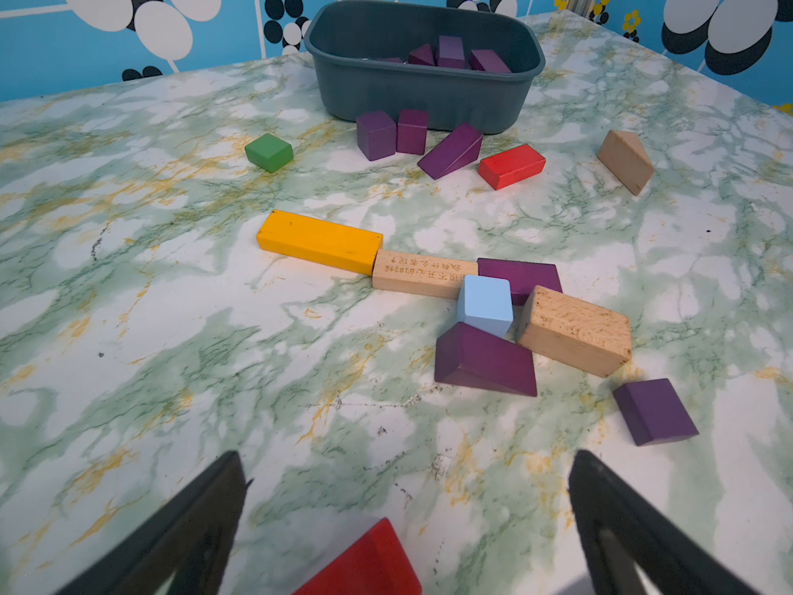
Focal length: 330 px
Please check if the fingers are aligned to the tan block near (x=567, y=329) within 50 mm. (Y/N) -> N.
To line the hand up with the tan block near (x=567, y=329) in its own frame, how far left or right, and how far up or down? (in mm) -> 101 mm to the right, 29 mm down.
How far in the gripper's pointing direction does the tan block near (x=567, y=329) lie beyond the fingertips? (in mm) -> 105 mm.
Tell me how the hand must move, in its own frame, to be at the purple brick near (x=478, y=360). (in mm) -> 46 mm to the right, 41 mm down, 93 mm forward.
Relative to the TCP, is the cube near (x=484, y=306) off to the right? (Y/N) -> Y.
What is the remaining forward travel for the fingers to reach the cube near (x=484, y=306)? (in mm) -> 115 mm.
